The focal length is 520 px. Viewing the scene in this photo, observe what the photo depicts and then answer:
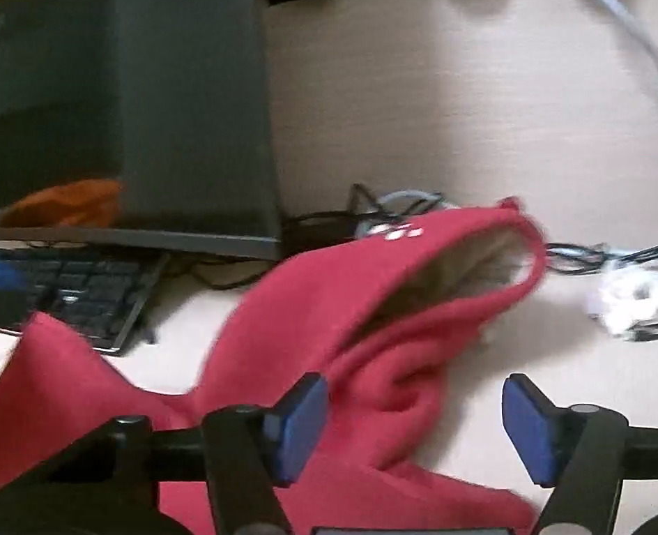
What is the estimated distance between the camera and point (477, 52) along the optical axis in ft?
1.50

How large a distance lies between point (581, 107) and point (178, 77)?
0.36 meters

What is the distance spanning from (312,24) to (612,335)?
428mm

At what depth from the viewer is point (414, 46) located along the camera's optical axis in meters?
0.48

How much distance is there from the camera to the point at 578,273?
1.499 feet

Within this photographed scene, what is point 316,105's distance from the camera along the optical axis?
55.8cm

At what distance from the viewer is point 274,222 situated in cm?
40.4

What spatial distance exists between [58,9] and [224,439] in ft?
1.76

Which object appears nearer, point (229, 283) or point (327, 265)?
point (327, 265)

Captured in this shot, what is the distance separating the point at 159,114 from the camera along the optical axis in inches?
16.58

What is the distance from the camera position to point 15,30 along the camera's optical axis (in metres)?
0.49

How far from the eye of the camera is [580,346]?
0.36 meters

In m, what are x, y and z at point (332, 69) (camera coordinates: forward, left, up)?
(0.532, 0.001, 0.212)

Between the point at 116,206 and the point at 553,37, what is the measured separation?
1.468 feet

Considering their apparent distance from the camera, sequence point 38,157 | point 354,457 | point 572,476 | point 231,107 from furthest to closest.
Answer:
point 38,157 > point 231,107 > point 354,457 > point 572,476

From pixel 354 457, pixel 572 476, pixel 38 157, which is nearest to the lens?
pixel 572 476

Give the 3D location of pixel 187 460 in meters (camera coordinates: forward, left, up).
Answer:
(0.088, 0.027, -0.034)

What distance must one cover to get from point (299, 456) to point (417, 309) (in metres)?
0.22

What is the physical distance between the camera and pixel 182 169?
42.9 centimetres

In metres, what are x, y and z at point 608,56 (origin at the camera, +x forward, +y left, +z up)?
(0.399, -0.249, 0.198)

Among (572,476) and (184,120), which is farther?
(184,120)

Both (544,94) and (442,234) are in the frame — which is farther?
(544,94)

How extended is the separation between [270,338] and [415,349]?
0.09 meters
